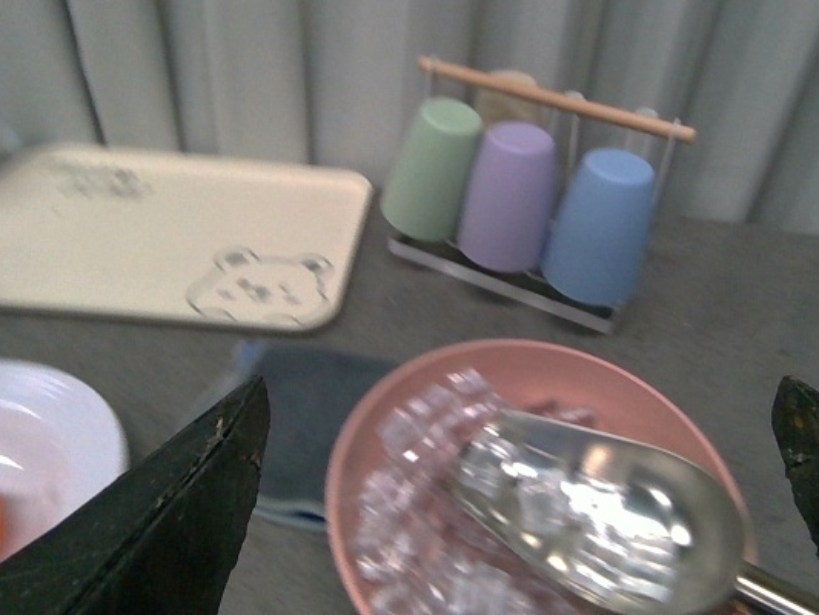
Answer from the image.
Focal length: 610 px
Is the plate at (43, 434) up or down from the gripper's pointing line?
down

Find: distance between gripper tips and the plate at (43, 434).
16.0 in

